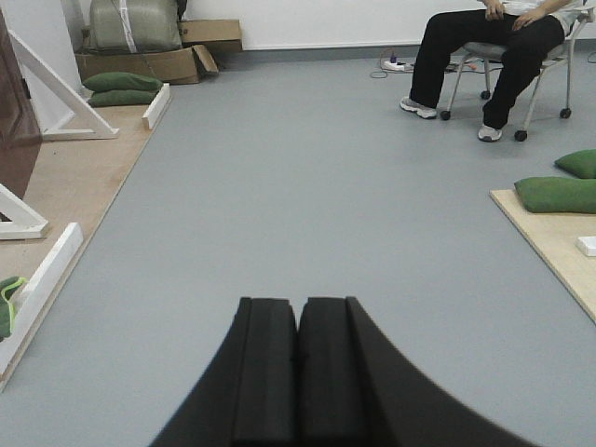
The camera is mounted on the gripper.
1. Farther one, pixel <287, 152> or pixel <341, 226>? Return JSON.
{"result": "pixel <287, 152>"}
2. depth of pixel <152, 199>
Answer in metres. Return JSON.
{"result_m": 2.01}
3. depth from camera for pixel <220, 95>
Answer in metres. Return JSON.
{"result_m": 3.23}
